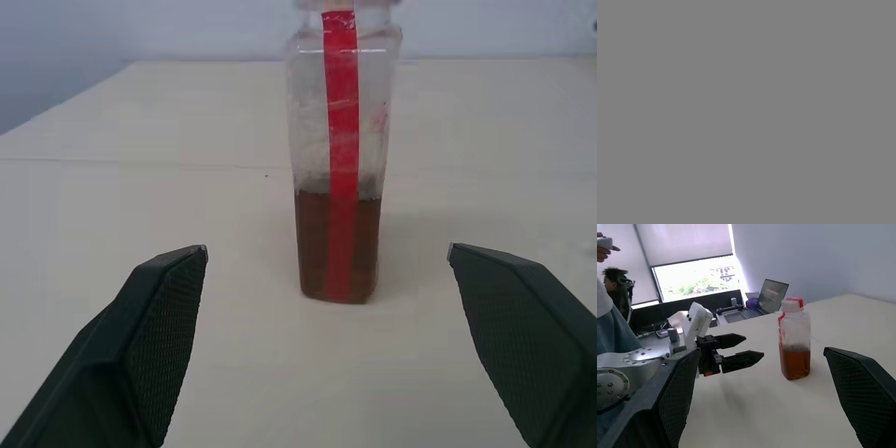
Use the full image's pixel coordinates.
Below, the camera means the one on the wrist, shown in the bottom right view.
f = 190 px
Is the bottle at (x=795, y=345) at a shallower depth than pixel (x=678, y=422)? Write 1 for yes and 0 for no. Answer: 0
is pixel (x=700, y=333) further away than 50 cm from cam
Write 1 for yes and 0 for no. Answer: 0
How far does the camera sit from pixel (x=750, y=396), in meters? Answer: That's 0.348 m.
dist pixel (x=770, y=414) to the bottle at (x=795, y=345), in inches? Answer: About 5.1 in, straight-line.
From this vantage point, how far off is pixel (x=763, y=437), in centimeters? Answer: The depth is 26.8 cm.
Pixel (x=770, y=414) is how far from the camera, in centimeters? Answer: 30.4 cm.
